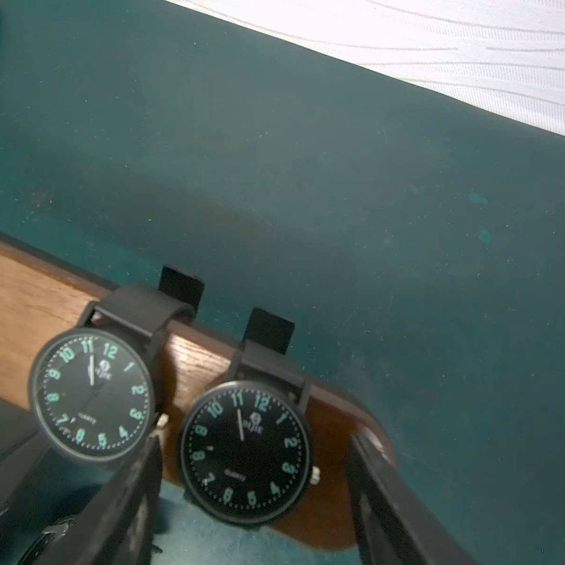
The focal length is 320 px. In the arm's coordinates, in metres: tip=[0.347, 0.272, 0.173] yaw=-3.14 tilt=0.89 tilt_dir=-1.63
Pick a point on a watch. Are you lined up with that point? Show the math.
Watch: at (246, 454)
Going straight down, the gripper lands at: (251, 456)
Error right in the picture ≈ -0.002 m
Error up in the picture ≈ 0.000 m
Picture right, in the arm's axes = (cos(yaw), sin(yaw)) = (cos(-3.14), sin(-3.14)) = (-1.000, -0.002)
Picture up, in the arm's axes = (-sin(yaw), cos(yaw)) = (0.002, -1.000)
Move = error right · picture right + error up · picture up = -0.002 · (-1.000, -0.002) + 0.000 · (0.002, -1.000) = (0.002, 0.000) m
Target = tip + move = (0.347, 0.272) + (0.002, 0.000) = (0.349, 0.272) m
Length of the move = √(0.002² + 0.000²) = 0.002 m
Lined up (within 0.02 m)? 0.002 < 0.02, so yes
